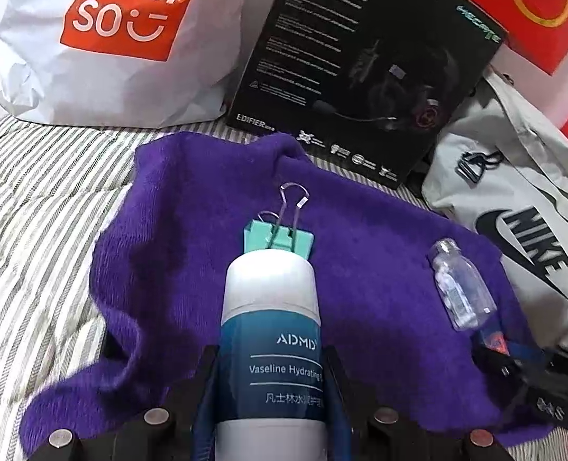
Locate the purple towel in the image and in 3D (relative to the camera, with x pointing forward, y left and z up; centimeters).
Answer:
(180, 275), at (17.5, 5.8, -2.5)

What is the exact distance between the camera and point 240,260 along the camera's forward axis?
4.53 inches

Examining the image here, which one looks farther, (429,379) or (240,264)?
(429,379)

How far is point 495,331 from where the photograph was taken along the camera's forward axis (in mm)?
228

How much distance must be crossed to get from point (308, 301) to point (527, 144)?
1.047 ft

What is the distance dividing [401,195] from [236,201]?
8.84 inches

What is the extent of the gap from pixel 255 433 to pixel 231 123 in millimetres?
296

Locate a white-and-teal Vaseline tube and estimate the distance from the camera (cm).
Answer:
[271, 328], 9.2 cm

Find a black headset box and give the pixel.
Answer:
(359, 48)

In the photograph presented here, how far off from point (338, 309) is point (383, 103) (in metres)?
0.210

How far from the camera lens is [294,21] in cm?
24.2

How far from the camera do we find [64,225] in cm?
17.2

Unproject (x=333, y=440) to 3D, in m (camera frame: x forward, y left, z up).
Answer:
(0.075, -0.015, -0.057)

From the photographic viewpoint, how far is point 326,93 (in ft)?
0.958

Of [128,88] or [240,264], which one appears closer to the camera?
[240,264]

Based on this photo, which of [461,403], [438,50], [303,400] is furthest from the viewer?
[438,50]

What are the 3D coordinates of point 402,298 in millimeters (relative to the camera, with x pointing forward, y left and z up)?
(235, -92, -51)

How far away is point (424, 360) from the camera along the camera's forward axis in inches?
7.94

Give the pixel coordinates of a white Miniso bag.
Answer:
(127, 11)

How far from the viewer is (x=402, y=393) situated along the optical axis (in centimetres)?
17.6

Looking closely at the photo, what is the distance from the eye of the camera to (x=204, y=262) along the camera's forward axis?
0.188 m
